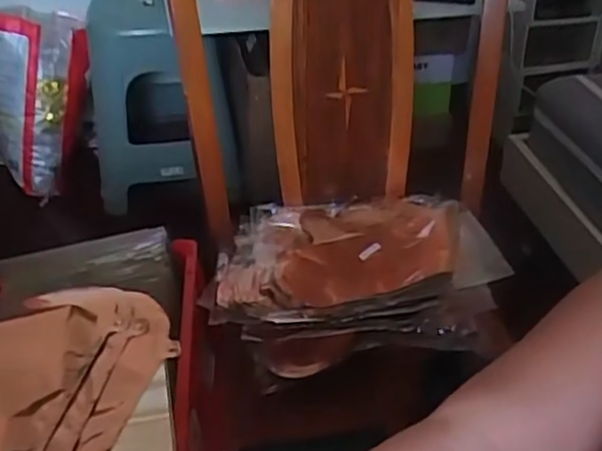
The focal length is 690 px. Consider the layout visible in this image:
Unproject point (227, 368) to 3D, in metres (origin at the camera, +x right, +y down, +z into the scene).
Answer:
(-0.094, 0.185, 0.904)

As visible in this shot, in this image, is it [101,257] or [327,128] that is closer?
[101,257]

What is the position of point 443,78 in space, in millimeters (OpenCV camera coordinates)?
(524, -541, 2524)

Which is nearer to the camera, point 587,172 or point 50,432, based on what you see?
point 50,432

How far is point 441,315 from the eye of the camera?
802mm

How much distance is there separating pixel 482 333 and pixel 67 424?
0.525m

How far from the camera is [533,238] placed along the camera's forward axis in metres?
1.961

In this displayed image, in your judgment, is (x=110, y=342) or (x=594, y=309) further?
(x=110, y=342)

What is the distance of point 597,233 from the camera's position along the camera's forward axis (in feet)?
6.450

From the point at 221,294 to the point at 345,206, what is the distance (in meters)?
0.234

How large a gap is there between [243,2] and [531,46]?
0.982 m

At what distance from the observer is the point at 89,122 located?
8.170ft

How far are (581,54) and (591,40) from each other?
0.058 meters

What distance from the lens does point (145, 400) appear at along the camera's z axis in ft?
1.394

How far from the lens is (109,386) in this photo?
433 millimetres

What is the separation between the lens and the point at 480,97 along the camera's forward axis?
97.4 centimetres

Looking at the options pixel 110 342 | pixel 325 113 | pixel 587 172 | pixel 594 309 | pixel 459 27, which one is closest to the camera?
pixel 594 309

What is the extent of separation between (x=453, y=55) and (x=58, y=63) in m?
1.302

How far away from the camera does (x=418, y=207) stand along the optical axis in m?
0.969

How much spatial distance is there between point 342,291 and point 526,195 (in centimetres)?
129.0

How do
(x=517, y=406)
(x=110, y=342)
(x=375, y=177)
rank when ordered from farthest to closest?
(x=375, y=177), (x=110, y=342), (x=517, y=406)

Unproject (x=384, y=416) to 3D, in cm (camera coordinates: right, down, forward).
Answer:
(9.6, 22.0, 79.3)

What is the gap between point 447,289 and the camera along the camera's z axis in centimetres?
81.1
